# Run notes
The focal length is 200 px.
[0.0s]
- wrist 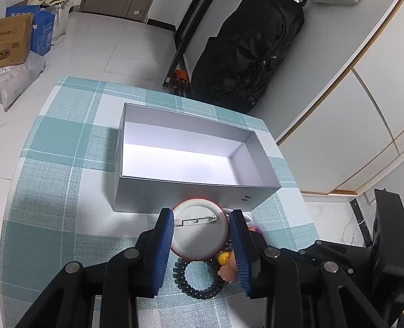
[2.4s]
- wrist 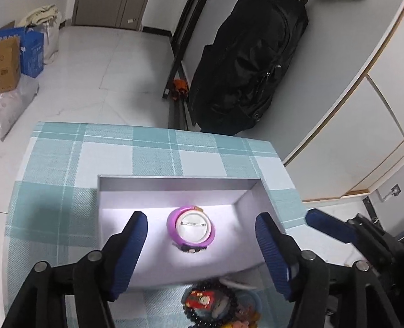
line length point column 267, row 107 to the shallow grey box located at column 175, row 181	41.6cm.
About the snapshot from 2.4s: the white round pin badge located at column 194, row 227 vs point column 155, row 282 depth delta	4.5cm.
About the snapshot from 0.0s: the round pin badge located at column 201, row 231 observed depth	12.2cm.
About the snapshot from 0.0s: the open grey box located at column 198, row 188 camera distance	17.9cm.
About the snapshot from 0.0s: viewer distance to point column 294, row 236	27.2cm.
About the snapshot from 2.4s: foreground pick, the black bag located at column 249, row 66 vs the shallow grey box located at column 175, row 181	The shallow grey box.
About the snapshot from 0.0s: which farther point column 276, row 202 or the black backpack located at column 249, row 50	The black backpack located at column 249, row 50.
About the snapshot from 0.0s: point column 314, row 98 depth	42.0cm.
